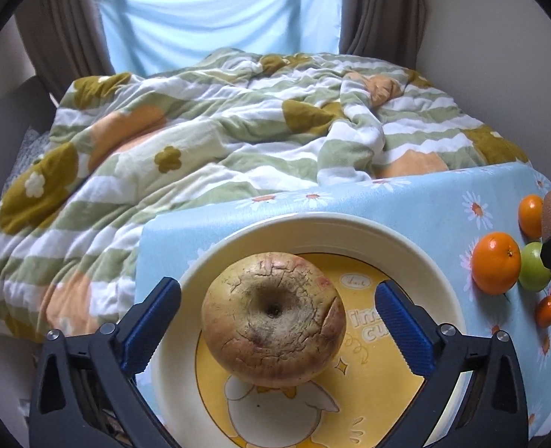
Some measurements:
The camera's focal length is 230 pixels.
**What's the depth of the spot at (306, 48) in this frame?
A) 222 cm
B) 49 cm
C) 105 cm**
C

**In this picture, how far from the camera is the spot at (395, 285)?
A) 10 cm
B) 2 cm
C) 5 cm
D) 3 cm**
A

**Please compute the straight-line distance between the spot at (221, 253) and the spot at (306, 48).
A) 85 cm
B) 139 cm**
B

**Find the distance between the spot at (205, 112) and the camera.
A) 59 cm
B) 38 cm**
A

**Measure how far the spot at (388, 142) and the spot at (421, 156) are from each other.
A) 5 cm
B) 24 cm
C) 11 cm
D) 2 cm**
C

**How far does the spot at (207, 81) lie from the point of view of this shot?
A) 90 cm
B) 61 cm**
B

